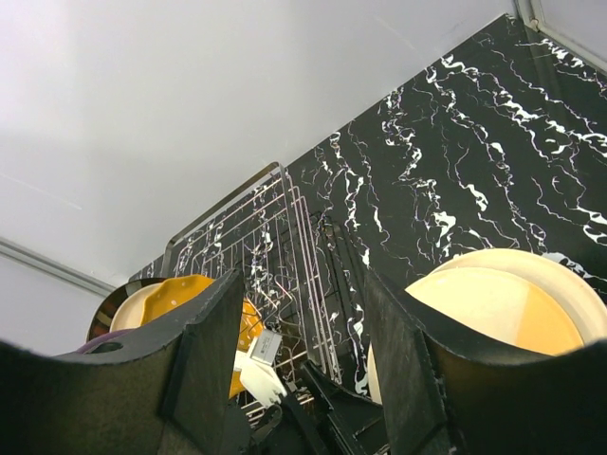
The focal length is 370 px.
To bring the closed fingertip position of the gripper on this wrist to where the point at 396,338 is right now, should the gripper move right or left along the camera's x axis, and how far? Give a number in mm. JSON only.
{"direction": "right", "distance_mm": 26}

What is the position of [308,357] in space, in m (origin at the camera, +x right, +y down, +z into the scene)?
(0.002, 0.181, 0.532)

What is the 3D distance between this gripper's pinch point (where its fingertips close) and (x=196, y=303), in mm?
53

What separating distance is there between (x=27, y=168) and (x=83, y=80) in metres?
0.260

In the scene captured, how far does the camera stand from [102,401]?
52 millimetres

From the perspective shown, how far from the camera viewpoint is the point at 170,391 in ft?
0.234

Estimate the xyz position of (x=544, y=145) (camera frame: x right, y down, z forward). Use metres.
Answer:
(0.307, -0.111, 0.475)

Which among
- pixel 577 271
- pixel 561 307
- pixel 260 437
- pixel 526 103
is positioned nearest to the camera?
pixel 260 437

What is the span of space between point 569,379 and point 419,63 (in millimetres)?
777

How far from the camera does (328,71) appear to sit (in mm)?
702

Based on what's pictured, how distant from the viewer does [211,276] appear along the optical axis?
0.803 metres

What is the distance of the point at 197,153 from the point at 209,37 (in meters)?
0.243

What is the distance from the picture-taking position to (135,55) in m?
0.634

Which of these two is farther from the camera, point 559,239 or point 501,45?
point 501,45

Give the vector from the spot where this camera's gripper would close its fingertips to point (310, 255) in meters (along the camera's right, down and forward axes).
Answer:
(0.008, 0.022, 0.494)

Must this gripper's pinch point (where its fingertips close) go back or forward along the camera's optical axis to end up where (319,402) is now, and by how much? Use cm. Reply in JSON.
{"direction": "forward", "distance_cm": 18.0}

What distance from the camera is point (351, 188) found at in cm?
66.9

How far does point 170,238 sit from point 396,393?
0.956 m

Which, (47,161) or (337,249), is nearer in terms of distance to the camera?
(337,249)

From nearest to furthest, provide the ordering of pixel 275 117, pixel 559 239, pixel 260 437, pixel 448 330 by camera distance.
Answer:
pixel 448 330
pixel 260 437
pixel 559 239
pixel 275 117

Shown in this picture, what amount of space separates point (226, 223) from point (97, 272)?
1.472ft

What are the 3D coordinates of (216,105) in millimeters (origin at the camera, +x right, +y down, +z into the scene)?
(-177, -246, 723)

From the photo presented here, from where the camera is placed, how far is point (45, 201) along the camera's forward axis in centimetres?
83.4

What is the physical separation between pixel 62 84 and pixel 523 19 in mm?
809

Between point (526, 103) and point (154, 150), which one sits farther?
point (154, 150)

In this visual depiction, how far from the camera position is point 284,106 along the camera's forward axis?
743 mm

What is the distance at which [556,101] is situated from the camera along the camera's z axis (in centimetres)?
49.8
